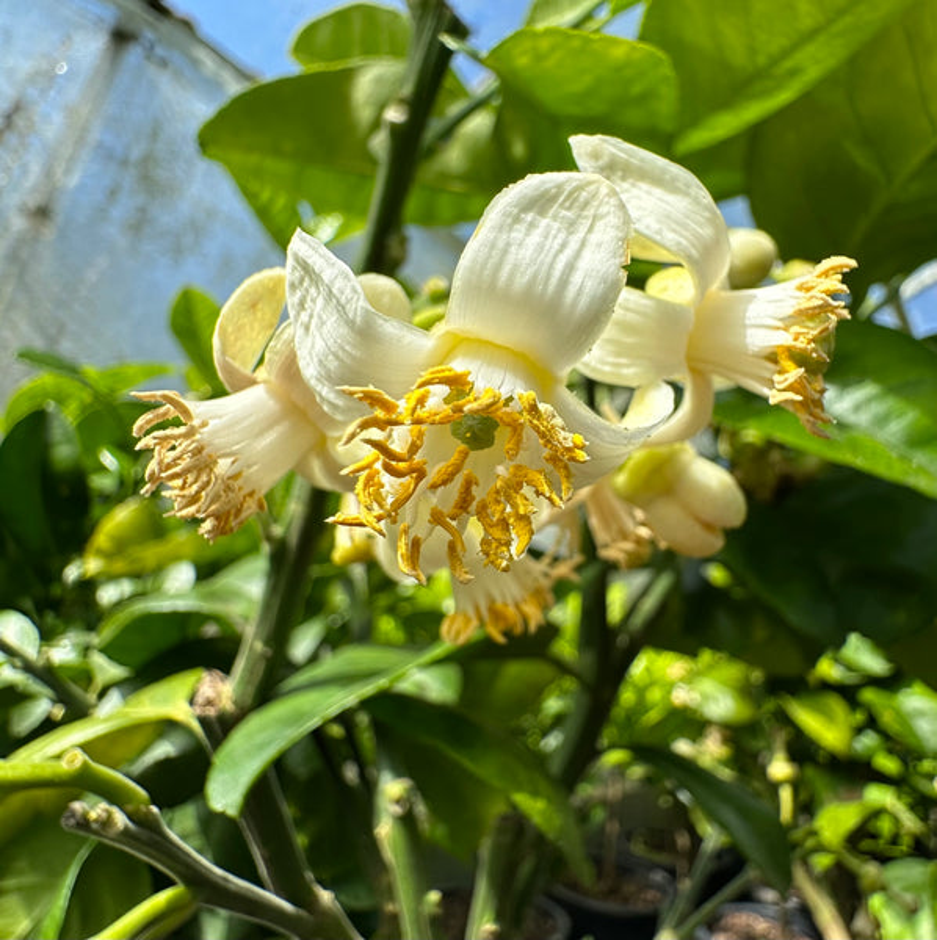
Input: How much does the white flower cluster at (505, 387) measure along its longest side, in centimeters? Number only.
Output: 9.0
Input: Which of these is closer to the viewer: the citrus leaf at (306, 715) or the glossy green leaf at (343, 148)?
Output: citrus leaf
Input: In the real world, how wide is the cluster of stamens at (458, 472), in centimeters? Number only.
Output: 2.9
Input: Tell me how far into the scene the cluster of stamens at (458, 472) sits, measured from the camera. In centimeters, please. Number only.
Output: 16.0
